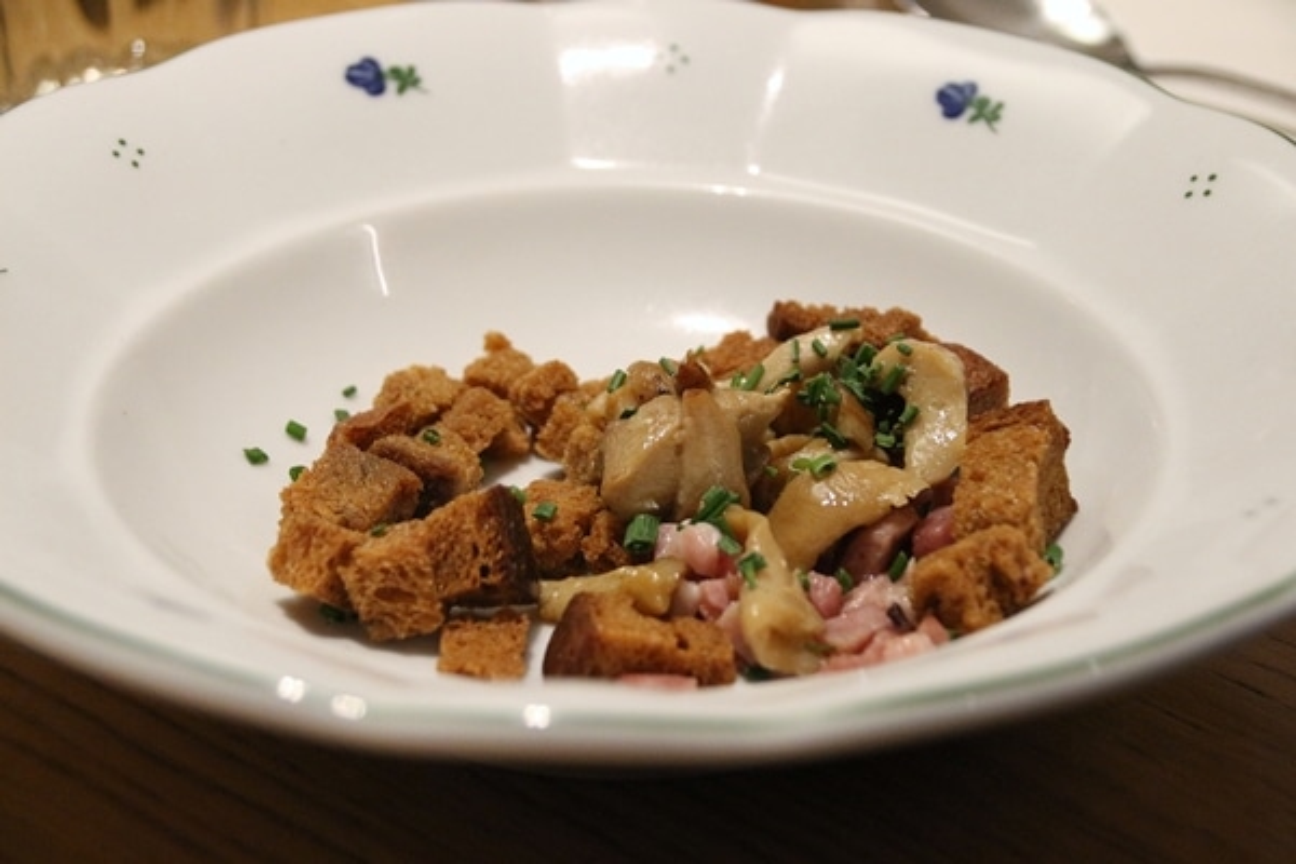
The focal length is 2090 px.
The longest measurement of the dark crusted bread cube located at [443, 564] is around 3 centimetres.
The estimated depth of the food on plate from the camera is 34 centimetres.
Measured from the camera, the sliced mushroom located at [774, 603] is 32 centimetres away.
